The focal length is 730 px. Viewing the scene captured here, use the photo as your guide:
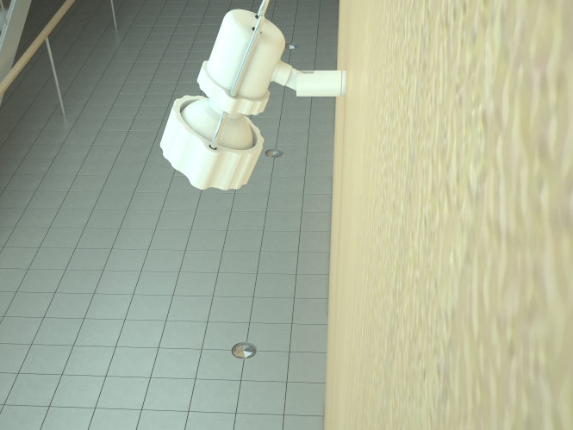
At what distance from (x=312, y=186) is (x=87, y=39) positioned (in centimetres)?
500

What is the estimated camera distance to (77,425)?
4.66 m

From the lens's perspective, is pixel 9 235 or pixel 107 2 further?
pixel 107 2

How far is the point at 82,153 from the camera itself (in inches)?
316

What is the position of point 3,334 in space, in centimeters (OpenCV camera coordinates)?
(-215, 87, 550)

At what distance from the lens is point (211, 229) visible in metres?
6.73

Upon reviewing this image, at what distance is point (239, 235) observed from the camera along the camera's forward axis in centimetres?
664

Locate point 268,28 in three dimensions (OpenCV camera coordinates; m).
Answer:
(-0.02, -0.19, 0.89)

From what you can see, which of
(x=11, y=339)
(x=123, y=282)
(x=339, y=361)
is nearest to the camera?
(x=339, y=361)

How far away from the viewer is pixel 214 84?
88cm

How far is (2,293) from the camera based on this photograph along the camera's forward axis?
596 centimetres

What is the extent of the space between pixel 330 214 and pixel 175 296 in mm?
1758

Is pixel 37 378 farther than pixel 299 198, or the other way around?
pixel 299 198

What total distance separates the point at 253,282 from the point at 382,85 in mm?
5864

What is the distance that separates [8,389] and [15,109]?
15.7ft

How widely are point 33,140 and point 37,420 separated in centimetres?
430

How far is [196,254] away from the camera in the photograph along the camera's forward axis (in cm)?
639

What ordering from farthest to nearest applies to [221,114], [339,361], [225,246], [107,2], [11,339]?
[107,2]
[225,246]
[11,339]
[221,114]
[339,361]

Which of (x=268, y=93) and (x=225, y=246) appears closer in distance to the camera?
(x=268, y=93)

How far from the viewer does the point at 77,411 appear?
4.78m

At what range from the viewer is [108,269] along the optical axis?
6.23 metres

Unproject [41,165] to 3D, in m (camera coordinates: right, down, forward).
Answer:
(-2.49, -0.48, 7.83)

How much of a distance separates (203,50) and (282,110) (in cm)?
211
